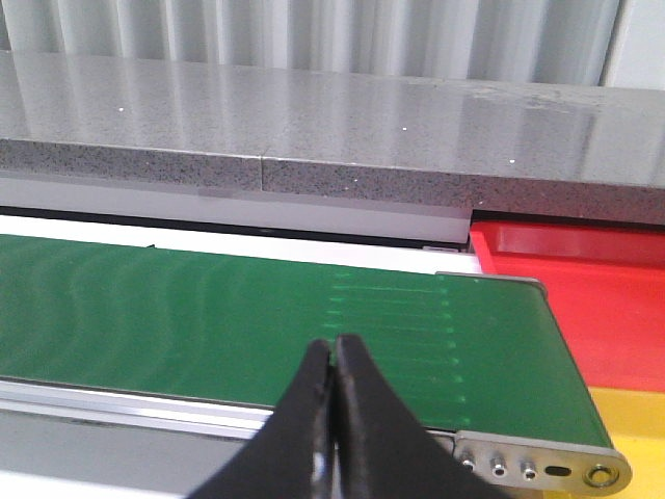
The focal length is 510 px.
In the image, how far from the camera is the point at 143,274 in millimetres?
353

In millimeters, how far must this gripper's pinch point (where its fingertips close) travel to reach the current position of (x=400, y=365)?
170

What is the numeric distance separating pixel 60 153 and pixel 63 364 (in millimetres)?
353

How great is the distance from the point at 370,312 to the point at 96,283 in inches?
7.24

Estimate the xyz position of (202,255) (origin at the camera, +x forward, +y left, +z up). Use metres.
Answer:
(0.381, 0.100, -0.012)

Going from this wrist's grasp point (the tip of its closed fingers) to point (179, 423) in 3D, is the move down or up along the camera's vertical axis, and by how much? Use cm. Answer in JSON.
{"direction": "down", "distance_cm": 6.0}

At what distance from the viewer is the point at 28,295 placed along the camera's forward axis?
32.7 cm

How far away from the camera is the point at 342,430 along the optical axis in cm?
9.1

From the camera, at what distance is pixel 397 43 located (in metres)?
0.96

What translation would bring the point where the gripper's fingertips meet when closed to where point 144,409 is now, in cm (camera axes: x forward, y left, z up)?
(13.7, 9.5, -5.3)

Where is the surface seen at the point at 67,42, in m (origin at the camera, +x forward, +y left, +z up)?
(1.002, 0.524, 0.383)

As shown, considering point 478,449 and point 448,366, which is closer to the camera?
point 478,449

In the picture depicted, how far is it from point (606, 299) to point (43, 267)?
1.521 ft

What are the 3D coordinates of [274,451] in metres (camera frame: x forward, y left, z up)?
(0.072, 0.009, -0.030)

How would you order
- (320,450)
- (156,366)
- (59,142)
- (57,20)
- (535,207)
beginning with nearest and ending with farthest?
(320,450) → (156,366) → (535,207) → (59,142) → (57,20)

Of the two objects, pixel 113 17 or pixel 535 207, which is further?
pixel 113 17

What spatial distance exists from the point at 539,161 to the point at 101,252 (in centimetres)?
42.7

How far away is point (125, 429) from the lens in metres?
0.27

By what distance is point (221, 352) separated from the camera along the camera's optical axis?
0.28 metres

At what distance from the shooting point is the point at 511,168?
0.51m

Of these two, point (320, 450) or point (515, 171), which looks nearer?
point (320, 450)

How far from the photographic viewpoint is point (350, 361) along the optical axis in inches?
3.91

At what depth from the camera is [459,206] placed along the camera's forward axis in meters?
0.51

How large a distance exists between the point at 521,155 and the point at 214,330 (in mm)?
396

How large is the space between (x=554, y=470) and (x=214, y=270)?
24.0cm

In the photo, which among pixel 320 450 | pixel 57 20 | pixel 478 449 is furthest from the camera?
pixel 57 20

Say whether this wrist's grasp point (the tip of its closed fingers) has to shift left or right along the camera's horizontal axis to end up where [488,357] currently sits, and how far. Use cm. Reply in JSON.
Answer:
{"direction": "right", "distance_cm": 8.6}
